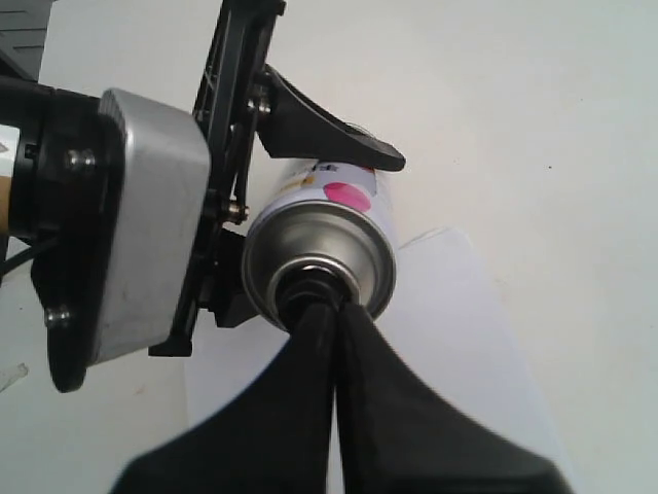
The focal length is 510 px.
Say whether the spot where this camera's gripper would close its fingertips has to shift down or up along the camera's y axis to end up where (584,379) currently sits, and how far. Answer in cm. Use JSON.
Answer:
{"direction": "down", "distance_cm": 5.7}

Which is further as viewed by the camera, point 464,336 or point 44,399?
point 44,399

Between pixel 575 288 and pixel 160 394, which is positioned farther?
pixel 160 394

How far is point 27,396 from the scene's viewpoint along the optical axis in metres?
0.408

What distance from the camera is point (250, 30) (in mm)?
184

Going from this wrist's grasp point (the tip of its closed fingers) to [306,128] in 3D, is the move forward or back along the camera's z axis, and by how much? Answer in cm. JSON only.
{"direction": "forward", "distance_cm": 8.2}

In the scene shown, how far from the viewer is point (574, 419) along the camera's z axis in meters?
0.294

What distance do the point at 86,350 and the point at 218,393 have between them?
0.238 meters

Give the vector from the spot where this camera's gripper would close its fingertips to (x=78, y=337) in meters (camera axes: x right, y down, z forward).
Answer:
(-0.069, -0.004, 0.018)

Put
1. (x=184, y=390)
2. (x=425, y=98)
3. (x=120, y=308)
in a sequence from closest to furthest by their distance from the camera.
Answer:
(x=120, y=308)
(x=184, y=390)
(x=425, y=98)

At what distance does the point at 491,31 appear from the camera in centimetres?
47.7

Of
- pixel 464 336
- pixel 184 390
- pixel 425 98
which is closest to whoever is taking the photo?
pixel 464 336

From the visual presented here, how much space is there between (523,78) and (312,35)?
0.759 feet

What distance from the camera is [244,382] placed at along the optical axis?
0.358 metres

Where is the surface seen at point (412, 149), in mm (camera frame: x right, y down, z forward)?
(72, -65, 430)

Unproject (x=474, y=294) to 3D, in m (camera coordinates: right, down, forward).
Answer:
(0.099, 0.046, 0.345)

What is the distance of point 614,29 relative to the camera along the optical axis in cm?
43.7

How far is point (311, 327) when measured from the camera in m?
0.102

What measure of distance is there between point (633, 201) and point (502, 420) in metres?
0.178

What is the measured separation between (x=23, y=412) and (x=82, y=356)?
33.5 cm

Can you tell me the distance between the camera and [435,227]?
385 mm

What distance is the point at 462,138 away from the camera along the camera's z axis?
1.385ft

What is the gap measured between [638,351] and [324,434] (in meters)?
0.304

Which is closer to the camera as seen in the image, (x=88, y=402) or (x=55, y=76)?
(x=88, y=402)

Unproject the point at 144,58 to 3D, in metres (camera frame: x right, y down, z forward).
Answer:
(-0.223, -0.204, 0.620)

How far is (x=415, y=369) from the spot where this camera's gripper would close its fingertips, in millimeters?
225

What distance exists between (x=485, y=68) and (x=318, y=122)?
1.011ft
